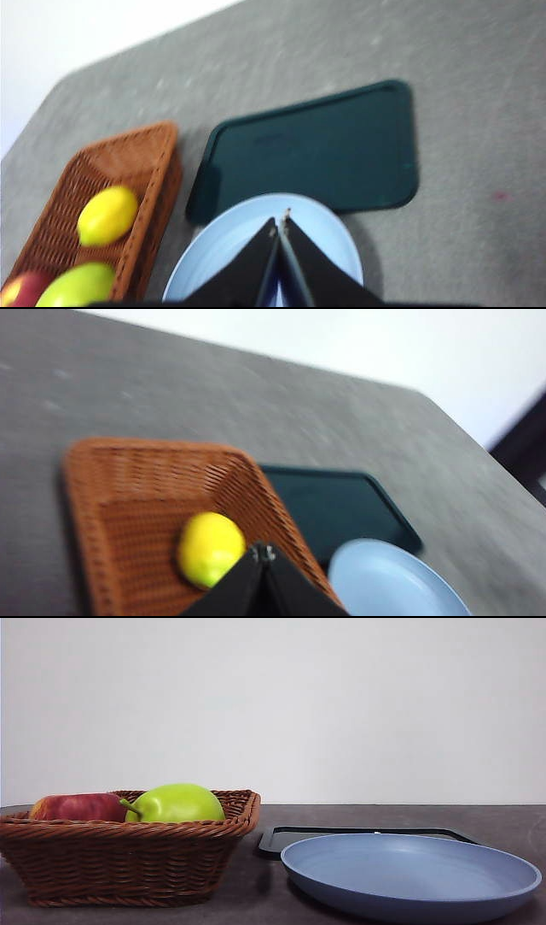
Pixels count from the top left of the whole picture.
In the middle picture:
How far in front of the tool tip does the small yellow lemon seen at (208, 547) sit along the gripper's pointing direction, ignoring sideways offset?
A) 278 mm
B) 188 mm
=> B) 188 mm
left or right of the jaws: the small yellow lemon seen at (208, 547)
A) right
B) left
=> B) left
